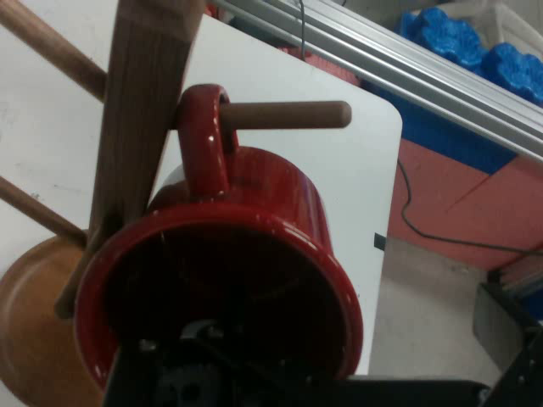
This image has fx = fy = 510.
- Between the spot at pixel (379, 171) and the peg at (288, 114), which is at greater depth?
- The spot at pixel (379, 171)
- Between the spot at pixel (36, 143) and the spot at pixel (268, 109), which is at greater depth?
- The spot at pixel (36, 143)
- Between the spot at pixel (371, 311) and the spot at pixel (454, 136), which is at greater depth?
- The spot at pixel (454, 136)
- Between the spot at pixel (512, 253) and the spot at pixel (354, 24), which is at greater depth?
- The spot at pixel (512, 253)
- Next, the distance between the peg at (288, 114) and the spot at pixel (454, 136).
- Roughly 883 mm
